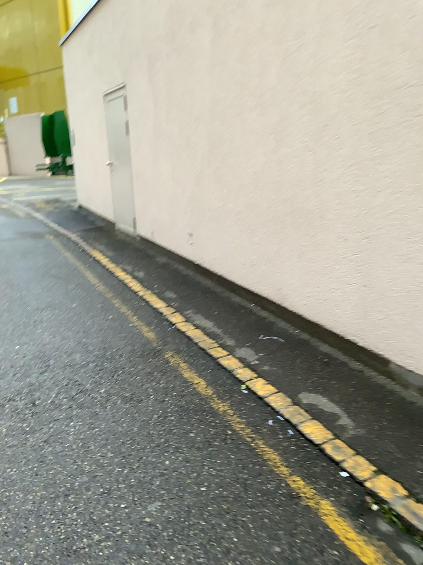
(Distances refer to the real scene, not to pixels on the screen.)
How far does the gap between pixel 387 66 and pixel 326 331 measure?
1707mm

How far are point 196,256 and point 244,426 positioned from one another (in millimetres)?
2736

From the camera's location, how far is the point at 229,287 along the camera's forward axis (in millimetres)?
4543

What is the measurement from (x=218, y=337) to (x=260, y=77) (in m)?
1.99

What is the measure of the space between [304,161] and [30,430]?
237 centimetres

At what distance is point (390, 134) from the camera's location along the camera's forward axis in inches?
100

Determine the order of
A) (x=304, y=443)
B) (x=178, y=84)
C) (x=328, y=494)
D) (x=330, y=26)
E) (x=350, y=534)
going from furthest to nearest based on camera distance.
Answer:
(x=178, y=84)
(x=330, y=26)
(x=304, y=443)
(x=328, y=494)
(x=350, y=534)

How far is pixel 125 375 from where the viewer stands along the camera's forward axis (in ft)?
9.80

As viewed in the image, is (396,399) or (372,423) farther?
(396,399)

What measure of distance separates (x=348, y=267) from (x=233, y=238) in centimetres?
147

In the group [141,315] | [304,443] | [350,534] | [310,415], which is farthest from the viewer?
[141,315]

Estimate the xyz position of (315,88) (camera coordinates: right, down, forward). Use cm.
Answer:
(67, -121, 302)

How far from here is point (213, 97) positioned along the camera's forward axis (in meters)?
4.25

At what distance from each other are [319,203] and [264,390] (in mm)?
1290

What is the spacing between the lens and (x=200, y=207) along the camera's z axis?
188 inches

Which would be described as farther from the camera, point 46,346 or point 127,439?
point 46,346

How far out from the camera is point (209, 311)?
158 inches

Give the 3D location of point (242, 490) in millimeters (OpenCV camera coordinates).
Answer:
(136, 913, 2002)

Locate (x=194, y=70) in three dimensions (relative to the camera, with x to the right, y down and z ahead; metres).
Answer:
(-0.16, -1.99, 4.53)

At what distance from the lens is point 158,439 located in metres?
2.34

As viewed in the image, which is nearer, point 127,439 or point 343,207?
point 127,439

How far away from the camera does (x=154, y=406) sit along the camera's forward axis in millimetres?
2639

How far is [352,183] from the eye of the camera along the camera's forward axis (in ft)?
9.31
